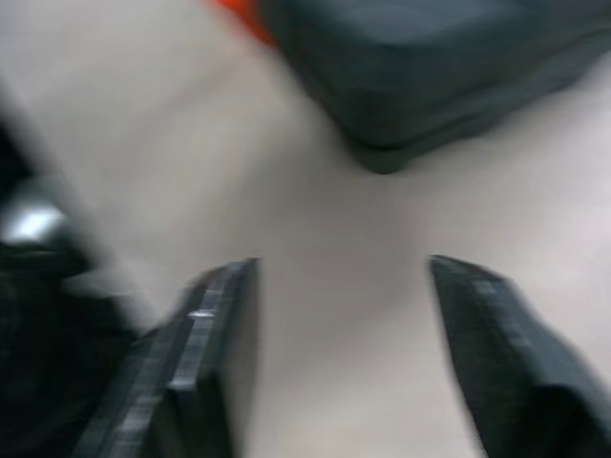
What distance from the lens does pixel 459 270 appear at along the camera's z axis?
8.3cm

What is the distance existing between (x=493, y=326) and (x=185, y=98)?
194 mm

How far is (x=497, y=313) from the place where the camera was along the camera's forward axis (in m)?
0.07

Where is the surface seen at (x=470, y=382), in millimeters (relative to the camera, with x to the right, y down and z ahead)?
(35, 31, 77)

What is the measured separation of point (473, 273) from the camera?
0.08 meters

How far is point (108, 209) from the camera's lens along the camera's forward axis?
199mm

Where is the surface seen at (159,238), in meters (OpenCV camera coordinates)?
(-0.070, 0.004, 0.185)

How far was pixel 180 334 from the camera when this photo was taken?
0.06 metres

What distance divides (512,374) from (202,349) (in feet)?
0.17

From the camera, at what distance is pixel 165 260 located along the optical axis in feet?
0.59

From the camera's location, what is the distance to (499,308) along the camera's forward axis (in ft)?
0.22

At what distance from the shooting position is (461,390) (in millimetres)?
84

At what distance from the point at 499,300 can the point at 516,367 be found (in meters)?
0.01

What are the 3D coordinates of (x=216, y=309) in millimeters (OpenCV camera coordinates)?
(-15, 14, 68)

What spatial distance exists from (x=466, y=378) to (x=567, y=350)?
0.02 m

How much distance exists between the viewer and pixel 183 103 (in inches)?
8.10
